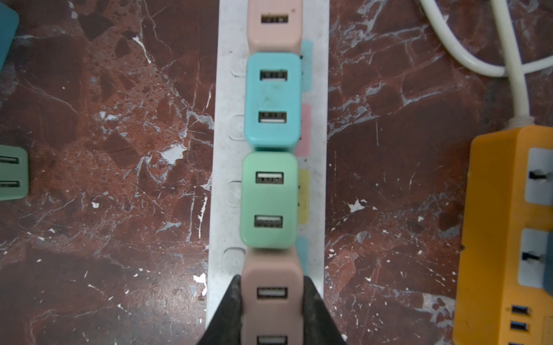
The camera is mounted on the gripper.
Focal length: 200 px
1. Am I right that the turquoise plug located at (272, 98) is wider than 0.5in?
Yes
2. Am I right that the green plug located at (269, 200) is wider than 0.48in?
Yes
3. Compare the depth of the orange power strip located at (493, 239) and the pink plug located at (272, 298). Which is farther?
The orange power strip
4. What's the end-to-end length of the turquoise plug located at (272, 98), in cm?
4.1cm
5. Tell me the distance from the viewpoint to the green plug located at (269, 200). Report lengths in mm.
85mm
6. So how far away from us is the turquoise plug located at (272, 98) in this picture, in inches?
3.4in
